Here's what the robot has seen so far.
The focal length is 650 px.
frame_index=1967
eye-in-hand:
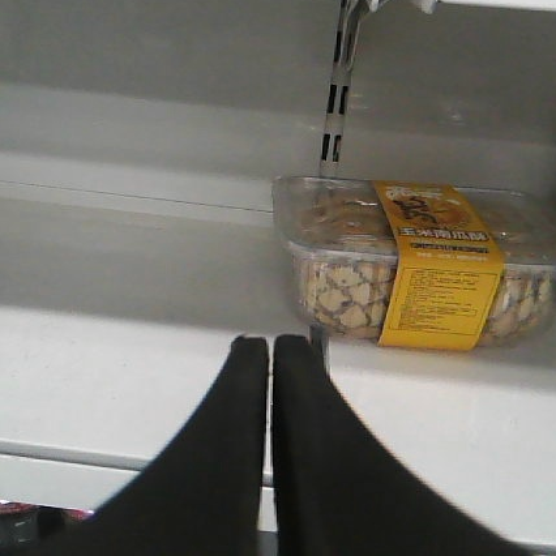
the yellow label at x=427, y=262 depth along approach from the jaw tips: 306 mm
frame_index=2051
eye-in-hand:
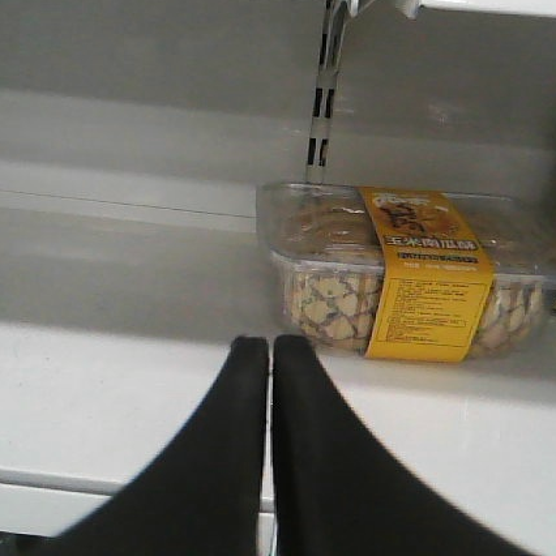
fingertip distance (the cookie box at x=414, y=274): 330 mm
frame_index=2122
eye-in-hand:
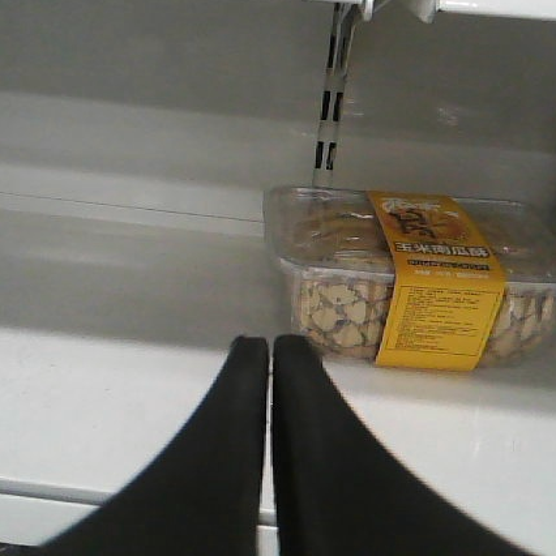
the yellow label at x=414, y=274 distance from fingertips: 321 mm
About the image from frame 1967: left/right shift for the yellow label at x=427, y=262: 114 mm right
